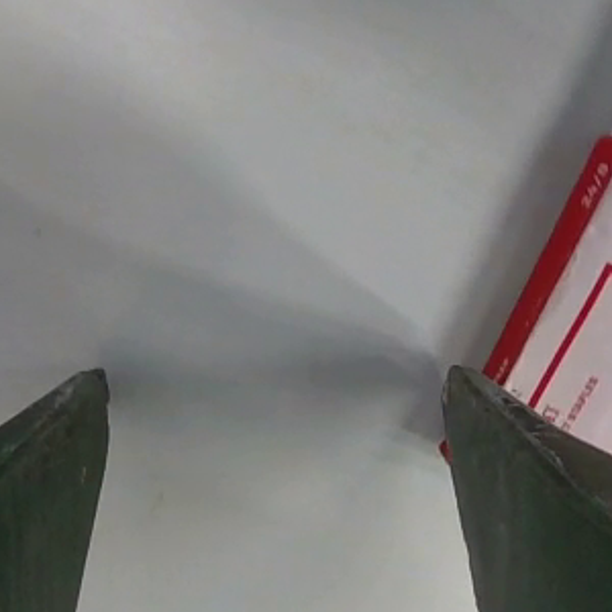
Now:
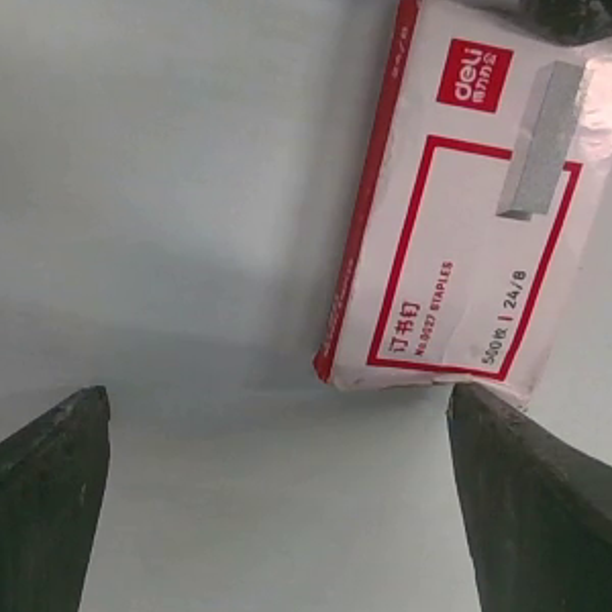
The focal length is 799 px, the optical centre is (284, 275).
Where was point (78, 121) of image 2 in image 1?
[299, 183]
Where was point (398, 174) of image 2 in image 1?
[572, 291]
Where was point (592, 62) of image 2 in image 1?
out of view
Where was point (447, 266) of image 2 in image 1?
[593, 381]
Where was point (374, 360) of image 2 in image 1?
hidden
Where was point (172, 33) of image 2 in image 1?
[403, 126]
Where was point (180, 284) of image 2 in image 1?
[341, 350]
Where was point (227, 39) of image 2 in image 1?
[447, 142]
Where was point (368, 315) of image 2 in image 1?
hidden
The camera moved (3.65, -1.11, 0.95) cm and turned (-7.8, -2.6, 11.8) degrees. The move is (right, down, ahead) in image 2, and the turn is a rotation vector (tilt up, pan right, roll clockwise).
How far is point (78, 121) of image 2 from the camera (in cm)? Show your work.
In image 1: (299, 183)
Lens distortion: small
With the camera's turn undone = (299, 183) rotated by (7.8, 2.6, -11.8) degrees = (305, 66)
Shift in x = 305 - 78 = 227 px
Pixels from centre = 305 - 284 = 21 px
Depth = (focal length · move right - pixels from centre · move ahead) / shift = (799 · 3.65 - 21 · 0.95) / 227 = (2916.35 - 19.95) / 227 = 2896.4 / 227 = 12.8 cm
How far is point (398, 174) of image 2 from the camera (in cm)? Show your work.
In image 1: (572, 291)
Lens distortion: small
With the camera's turn undone = (572, 291) rotated by (7.8, 2.6, -11.8) degrees = (603, 117)
Shift in x = 603 - 398 = 205 px
Pixels from centre = 603 - 284 = 319 px
Depth = (focal length · move right - pixels from centre · move ahead) / shift = (799 · 3.65 - 319 · 0.95) / 205 = (2916.35 - 303.05) / 205 = 2613.3 / 205 = 12.7 cm
